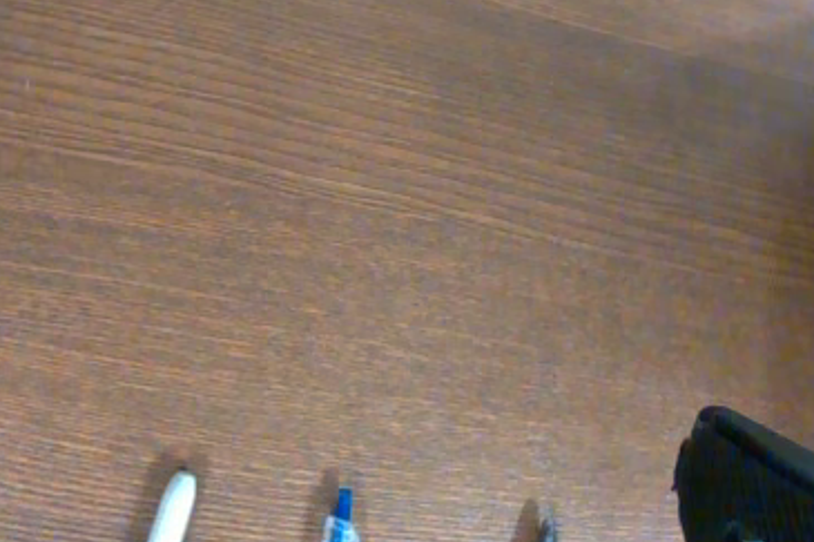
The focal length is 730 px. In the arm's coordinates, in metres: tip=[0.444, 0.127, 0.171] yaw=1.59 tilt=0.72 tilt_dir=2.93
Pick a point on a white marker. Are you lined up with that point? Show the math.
White marker: pixel (177, 502)
Where the gripper would land, going straight down: (241, 399)
Gap right in the image: about -0.022 m
Gap up in the image: about -0.035 m
Image right, in the arm's axes = (cos(yaw), sin(yaw)) = (cos(1.59), sin(1.59)) = (-0.019, 1.000)
Image up, in the arm's axes = (-sin(yaw), cos(yaw)) = (-1.000, -0.019)
Move = gap right * image right + gap up * image up = -0.022 * (-0.019, 1.000) + (-0.035) * (-1.000, -0.019) = (0.035, -0.021) m
Target = tip + move = (0.444, 0.127) + (0.035, -0.021) = (0.479, 0.106) m
Distance to move = sqrt(0.035^2 + (-0.021)^2) = 0.041 m
Lined up (within 0.02 m)? 0.041 >= 0.02, so no
